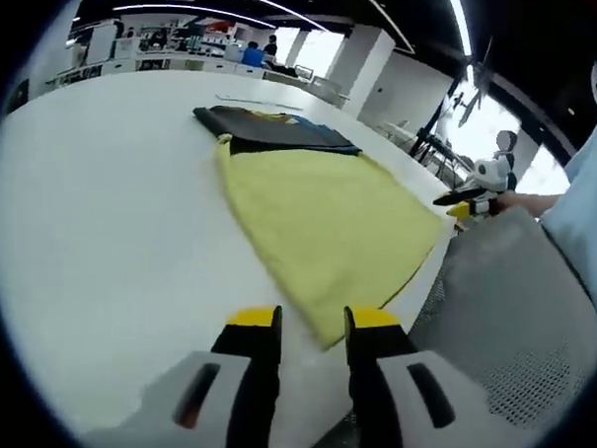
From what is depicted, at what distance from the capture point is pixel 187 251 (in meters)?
0.133

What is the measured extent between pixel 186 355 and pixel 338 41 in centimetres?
623.8

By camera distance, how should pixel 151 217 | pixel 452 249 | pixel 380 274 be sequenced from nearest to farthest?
pixel 151 217 < pixel 380 274 < pixel 452 249

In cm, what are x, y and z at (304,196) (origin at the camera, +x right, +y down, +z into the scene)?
(0.6, -3.0, 22.9)

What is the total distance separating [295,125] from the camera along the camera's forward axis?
411 mm

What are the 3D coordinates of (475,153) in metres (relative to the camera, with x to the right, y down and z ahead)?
(3.559, -1.418, 2.890)

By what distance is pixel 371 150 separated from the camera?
53.3 cm

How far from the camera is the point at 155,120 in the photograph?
0.248m

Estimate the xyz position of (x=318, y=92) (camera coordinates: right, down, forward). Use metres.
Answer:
(0.261, -1.902, 2.567)

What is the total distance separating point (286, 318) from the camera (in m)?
0.125

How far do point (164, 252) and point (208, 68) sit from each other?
2.399 m

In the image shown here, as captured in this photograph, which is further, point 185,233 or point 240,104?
point 240,104

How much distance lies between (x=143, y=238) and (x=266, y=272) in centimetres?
9.8

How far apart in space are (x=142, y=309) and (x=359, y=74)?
4.638 metres

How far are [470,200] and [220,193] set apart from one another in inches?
17.13

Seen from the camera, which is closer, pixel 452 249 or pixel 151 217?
pixel 151 217

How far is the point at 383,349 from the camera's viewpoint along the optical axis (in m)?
0.068

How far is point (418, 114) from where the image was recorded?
3708 millimetres

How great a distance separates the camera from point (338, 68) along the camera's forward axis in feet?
11.597

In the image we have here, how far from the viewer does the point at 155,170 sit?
0.175 m

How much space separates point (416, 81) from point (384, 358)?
216.83 inches

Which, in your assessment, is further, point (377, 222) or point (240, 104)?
point (240, 104)

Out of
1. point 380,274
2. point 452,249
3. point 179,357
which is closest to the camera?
point 179,357
